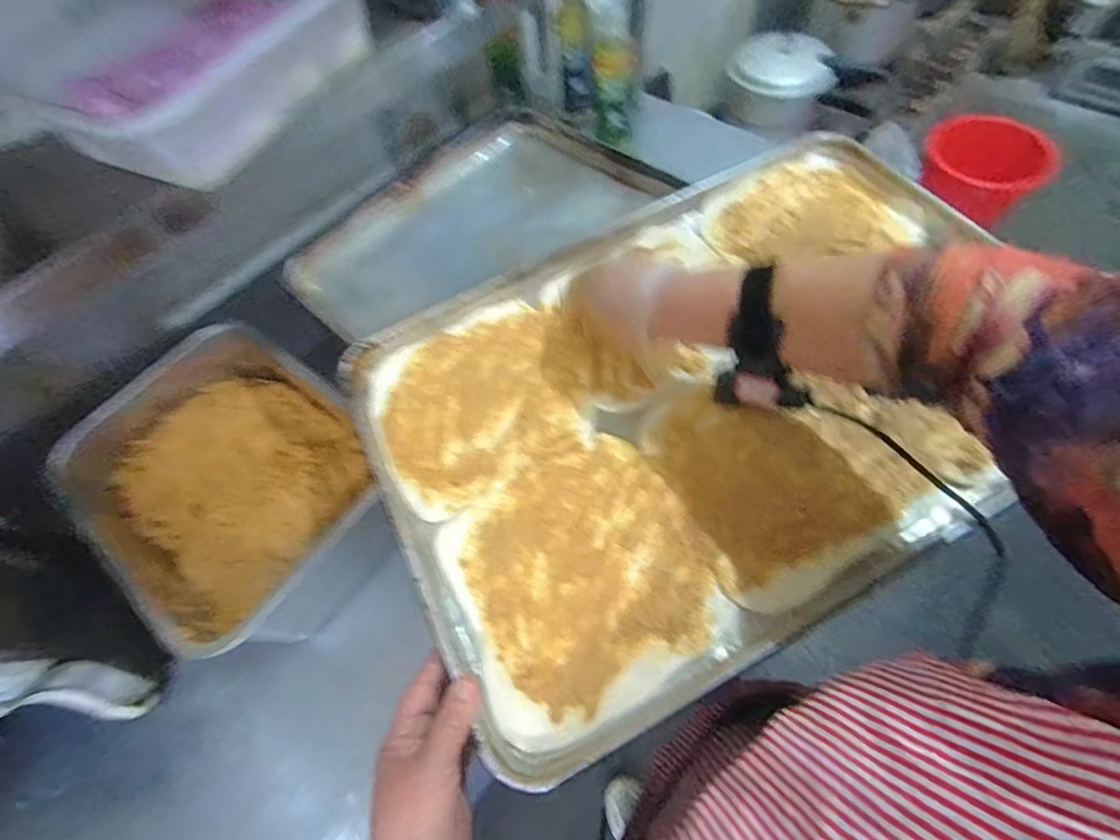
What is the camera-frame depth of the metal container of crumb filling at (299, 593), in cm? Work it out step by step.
Edges: (139, 374), (330, 618)
Real size across the line of sight ≈ 36.1 cm
Size in pixels = √((330 - 139)² + (618 - 374)²) = 310 px
Focal length ≈ 510 px
Distance = focal length · real size / size in pixels = 510 · 36.1 / 310 = 59.4 cm
